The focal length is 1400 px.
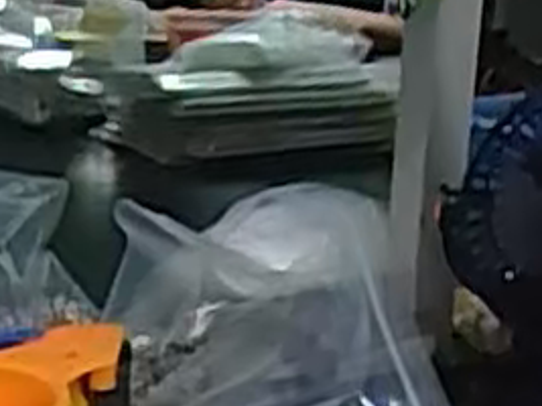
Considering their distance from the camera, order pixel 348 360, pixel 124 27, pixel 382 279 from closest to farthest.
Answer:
pixel 348 360 < pixel 382 279 < pixel 124 27

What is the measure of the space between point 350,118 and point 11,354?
0.826m

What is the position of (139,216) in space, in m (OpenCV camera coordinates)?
(-0.063, 0.007, 0.690)

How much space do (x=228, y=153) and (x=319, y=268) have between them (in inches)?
24.13

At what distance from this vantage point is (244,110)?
4.609 ft

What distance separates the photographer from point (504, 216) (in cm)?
71.5

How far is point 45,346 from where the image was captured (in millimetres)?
660

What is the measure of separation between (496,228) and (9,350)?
250 millimetres

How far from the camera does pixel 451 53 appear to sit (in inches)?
29.37

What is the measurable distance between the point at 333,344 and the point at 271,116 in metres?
0.763

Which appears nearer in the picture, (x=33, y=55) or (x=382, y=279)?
(x=382, y=279)

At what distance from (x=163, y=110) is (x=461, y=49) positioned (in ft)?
2.200

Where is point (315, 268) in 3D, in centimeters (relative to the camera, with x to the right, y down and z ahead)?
(2.5, 3.7, 77.9)

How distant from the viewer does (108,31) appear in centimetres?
182.2

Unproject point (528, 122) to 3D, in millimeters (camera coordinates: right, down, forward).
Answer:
(133, -42, 715)

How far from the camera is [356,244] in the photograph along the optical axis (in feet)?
2.555

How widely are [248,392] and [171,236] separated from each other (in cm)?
10.5

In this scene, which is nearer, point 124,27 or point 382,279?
point 382,279

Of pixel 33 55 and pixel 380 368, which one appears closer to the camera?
pixel 380 368

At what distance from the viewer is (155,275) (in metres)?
0.731

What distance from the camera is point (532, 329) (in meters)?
0.755

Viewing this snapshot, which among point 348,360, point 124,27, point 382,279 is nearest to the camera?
point 348,360

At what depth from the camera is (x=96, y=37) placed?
1841 mm
